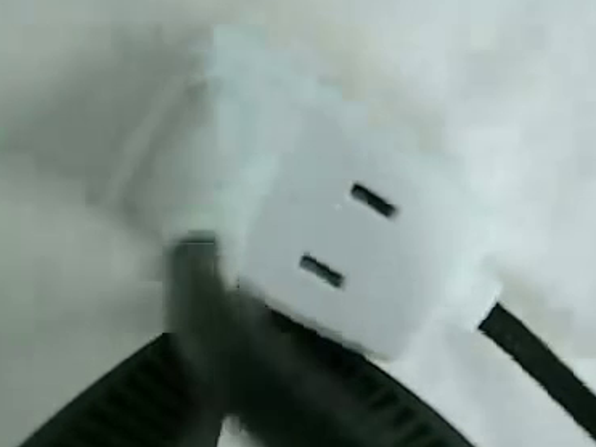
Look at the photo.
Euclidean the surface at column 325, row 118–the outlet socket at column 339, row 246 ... 2.0 cm.
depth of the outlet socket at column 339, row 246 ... 11.4 cm.
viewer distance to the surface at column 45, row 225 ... 11.5 cm.
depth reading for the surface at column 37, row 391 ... 12.0 cm.
